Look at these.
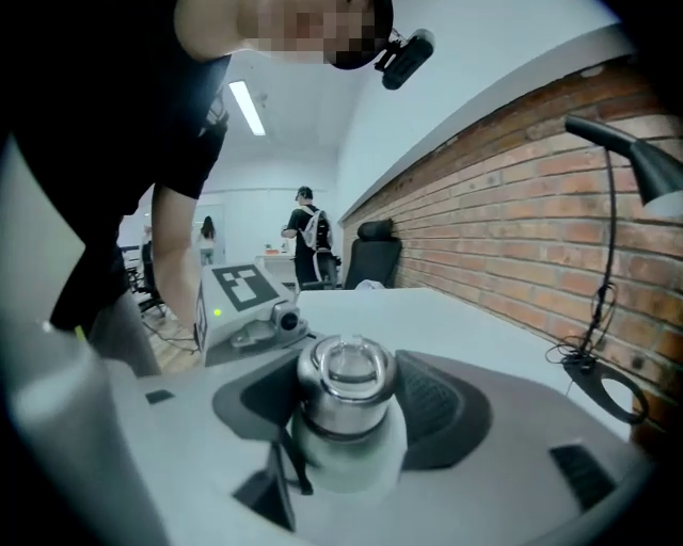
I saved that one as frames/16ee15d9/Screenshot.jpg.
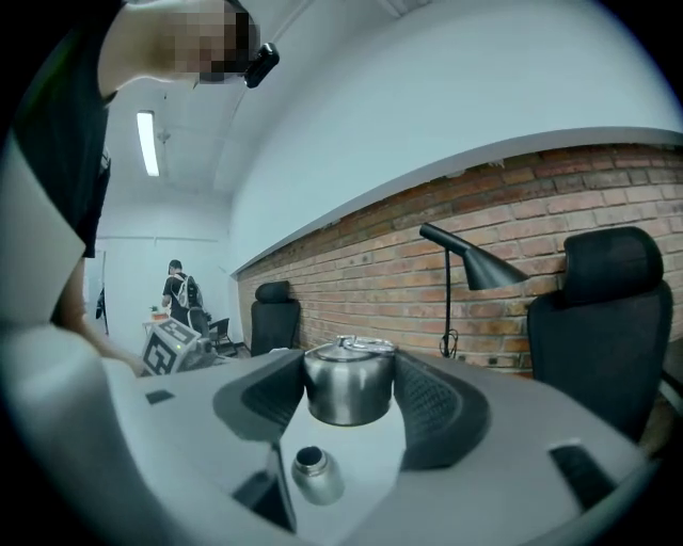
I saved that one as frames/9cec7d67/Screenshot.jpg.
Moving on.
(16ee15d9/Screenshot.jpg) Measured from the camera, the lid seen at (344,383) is 8 centimeters away.
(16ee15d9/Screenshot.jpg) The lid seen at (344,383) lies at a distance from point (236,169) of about 419 centimeters.
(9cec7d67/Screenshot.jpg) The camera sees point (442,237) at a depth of 41 centimeters.
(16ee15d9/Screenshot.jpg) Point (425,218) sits 79 centimeters from the camera.
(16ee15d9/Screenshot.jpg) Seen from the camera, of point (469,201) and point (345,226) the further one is point (345,226).
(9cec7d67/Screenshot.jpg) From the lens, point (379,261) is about 70 centimeters away.
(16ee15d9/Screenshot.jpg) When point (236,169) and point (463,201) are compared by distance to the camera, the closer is point (463,201).
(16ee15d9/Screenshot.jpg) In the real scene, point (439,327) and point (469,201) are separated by 50 centimeters, point to point.
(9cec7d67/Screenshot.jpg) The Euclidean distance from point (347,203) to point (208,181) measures 359 centimeters.
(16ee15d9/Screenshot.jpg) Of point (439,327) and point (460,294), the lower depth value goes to point (439,327).
